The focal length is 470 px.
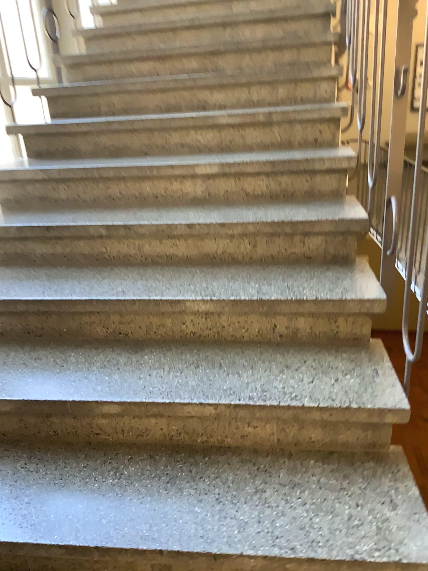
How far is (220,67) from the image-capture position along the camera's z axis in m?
2.52

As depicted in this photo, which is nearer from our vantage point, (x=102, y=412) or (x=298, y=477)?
(x=298, y=477)

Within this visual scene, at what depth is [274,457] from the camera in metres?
1.28

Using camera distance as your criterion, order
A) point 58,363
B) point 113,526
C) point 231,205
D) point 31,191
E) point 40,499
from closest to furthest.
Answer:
1. point 113,526
2. point 40,499
3. point 58,363
4. point 231,205
5. point 31,191

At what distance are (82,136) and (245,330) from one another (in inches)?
53.0

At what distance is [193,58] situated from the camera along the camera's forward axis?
261cm

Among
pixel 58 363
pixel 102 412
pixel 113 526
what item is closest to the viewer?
pixel 113 526

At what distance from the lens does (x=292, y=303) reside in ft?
4.80

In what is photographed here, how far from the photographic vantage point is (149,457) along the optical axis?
131 cm

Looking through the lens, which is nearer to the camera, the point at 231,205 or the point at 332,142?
the point at 231,205

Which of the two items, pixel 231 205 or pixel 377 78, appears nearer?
pixel 377 78

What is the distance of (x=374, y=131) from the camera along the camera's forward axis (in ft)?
5.20

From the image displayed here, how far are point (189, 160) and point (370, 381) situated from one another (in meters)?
1.26

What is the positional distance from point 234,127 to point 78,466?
160 centimetres

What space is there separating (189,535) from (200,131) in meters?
1.73

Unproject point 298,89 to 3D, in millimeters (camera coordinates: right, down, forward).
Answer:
(418, -927, 2316)

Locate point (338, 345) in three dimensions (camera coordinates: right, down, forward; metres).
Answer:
(0.39, 0.20, 1.45)

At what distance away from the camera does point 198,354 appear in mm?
1454

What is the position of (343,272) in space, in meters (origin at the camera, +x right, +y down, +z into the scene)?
(0.44, -0.02, 1.59)

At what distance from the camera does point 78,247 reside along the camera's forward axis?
1.83m

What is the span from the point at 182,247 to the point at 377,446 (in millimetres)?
925

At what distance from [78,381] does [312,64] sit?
6.40 feet

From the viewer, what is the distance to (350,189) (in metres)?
1.86
